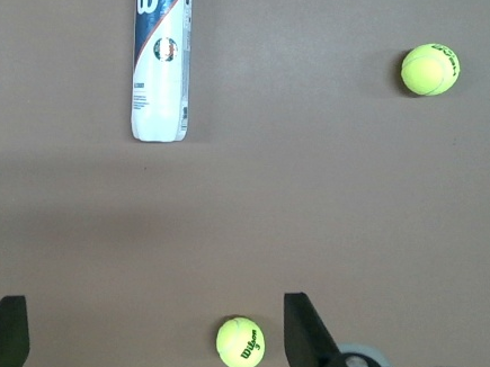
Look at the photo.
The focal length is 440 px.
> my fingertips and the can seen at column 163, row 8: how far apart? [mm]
430
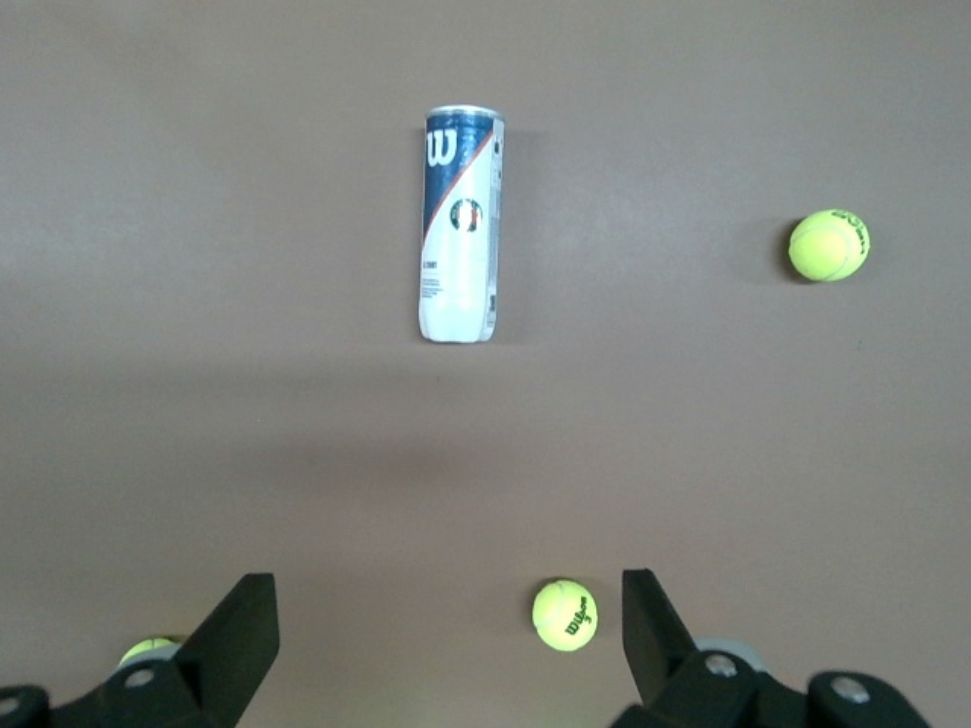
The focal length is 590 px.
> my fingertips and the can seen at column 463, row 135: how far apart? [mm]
437
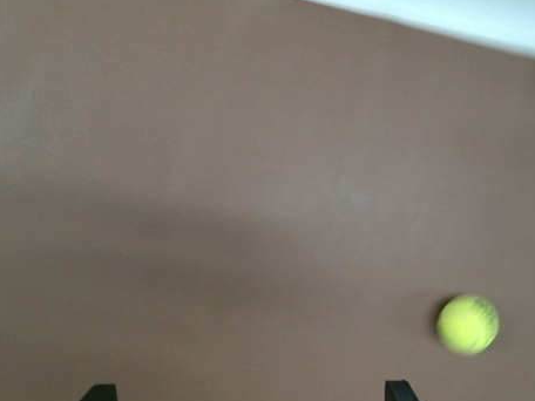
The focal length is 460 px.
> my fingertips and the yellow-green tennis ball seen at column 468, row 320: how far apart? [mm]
445
